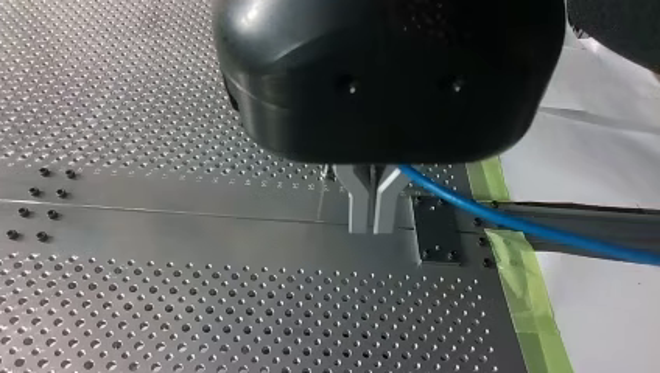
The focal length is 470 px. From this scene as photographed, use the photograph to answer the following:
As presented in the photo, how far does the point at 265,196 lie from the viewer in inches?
22.94

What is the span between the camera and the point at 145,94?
671 millimetres

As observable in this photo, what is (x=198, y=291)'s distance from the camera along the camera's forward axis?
494 mm

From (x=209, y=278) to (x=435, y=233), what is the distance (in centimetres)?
26.8

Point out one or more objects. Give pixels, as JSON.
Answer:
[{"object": "blue cable", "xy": [500, 223]}]

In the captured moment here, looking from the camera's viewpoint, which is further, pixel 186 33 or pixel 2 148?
pixel 186 33

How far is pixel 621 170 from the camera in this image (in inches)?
27.67

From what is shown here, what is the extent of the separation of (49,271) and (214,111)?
295mm

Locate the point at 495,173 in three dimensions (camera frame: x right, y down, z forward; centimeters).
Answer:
(22.3, -3.9, 65.8)

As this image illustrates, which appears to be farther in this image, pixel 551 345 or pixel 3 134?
pixel 3 134

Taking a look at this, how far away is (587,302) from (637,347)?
66mm

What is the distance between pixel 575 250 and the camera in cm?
58.5

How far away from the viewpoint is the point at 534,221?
2.037 ft

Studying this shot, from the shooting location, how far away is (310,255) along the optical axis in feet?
1.766

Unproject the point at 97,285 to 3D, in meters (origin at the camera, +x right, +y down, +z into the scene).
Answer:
(-0.243, 0.086, 0.485)

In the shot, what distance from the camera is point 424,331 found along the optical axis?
497 millimetres

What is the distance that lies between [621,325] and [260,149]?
48.0cm

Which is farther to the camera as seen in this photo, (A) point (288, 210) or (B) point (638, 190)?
(B) point (638, 190)
